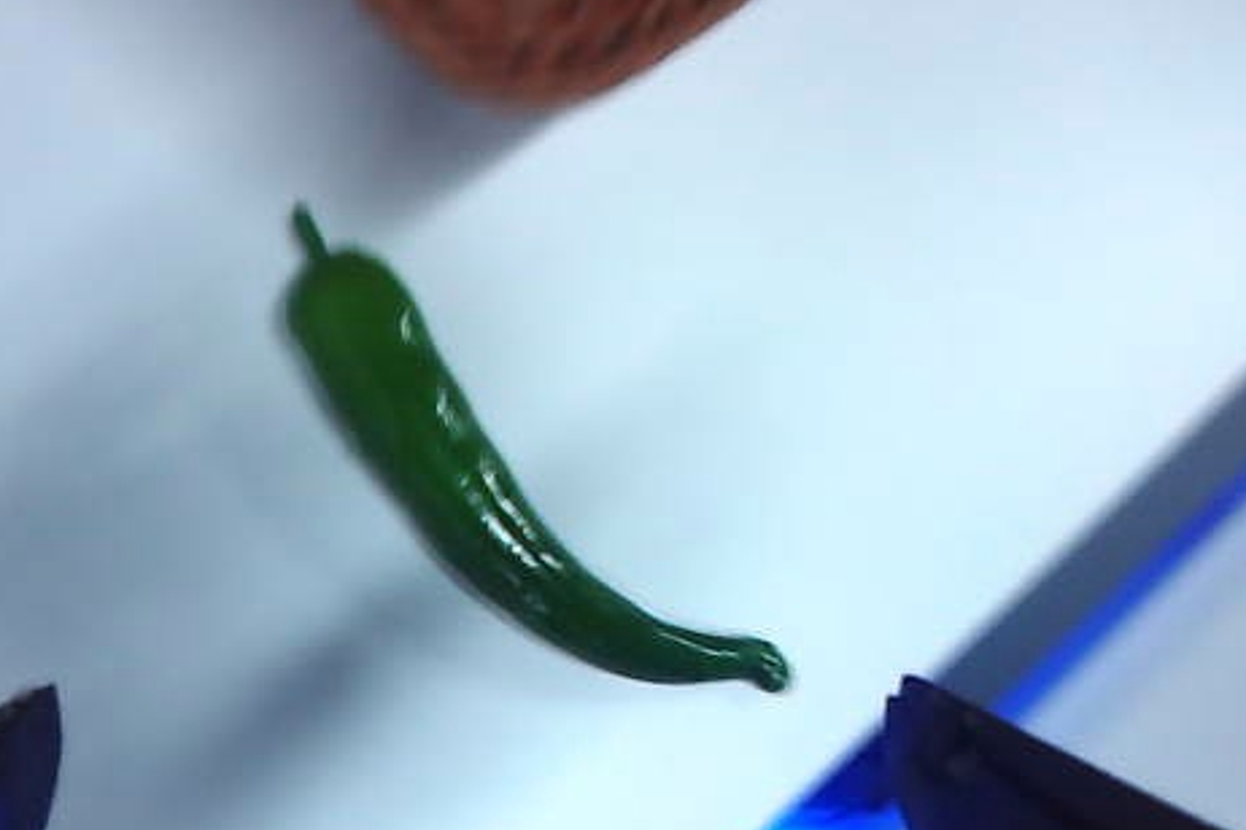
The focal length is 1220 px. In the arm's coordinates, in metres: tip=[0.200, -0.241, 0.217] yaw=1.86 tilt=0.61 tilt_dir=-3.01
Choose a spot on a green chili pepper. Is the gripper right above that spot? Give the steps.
Green chili pepper: at (486, 486)
Spot straight below the gripper: (404, 776)
Offset right in the picture ≈ 0.018 m
Offset up in the picture ≈ 0.069 m
Picture right, in the arm's axes = (cos(yaw), sin(yaw)) = (cos(1.86), sin(1.86)) = (-0.285, 0.958)
Picture up, in the arm's axes = (-sin(yaw), cos(yaw)) = (-0.958, -0.285)
Move = offset right × picture right + offset up × picture up = 0.018 × (-0.285, 0.958) + 0.069 × (-0.958, -0.285) = (-0.071, -0.002) m
New position = tip + move = (0.200, -0.241) + (-0.071, -0.002) = (0.129, -0.243) m
Distance to move = √((-0.071)² + (-0.002)²) = 0.071 m
Lined up (within 0.02 m)? 0.071 ≥ 0.02, so no
